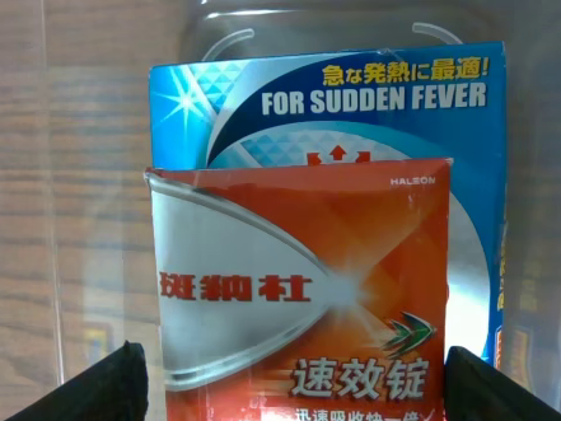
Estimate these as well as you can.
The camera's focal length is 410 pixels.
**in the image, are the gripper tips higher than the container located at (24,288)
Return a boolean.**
False

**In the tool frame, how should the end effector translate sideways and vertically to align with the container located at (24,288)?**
Left: 11.5 cm, down: 2.5 cm

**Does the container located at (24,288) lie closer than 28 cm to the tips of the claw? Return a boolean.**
True

